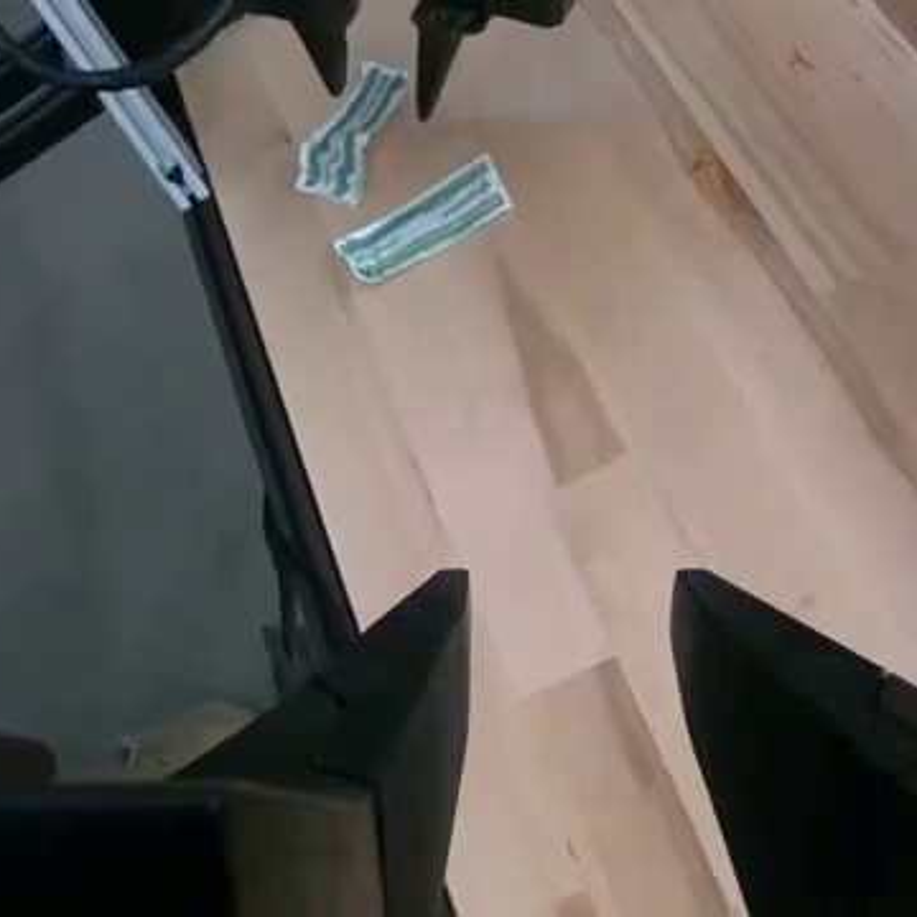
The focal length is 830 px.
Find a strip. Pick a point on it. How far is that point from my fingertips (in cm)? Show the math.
Where the fingertips would meet: pixel (585, 600), depth ~ 10.9 cm
Strip: pixel (464, 202), depth ~ 39.0 cm
Forward = object depth - fingertip depth = 39.0 - 10.9 = 28.1 cm
Right of the fingertips ~ -3.0 cm
Down from the fingertips ~ -14.0 cm
Straight-line distance = sqrt(forward**2 + right**2 + down**2) = sqrt(28.1**2 + (-3.0)**2 + (-14.0)**2) = 31.5 cm
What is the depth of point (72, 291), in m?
1.66
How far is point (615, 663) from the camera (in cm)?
31.0
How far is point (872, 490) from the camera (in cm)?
29.8
